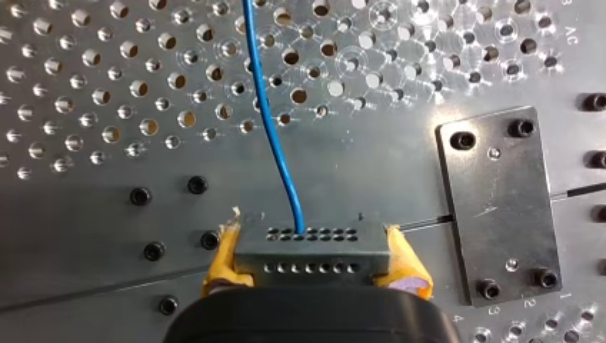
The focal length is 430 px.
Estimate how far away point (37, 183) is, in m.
0.228
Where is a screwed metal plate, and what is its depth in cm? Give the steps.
Location: (495, 176)
Edge pixels: (486, 117), (516, 297)
Span in the image = sqrt((516 - 486)**2 + (297 - 117)**2) = 182 px
Physical span ~ 9.8 cm
Depth = focal length * physical span / span in the image = 430 * 9.8 / 182 = 23.2 cm
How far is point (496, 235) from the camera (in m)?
0.228
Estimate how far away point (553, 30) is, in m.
0.221
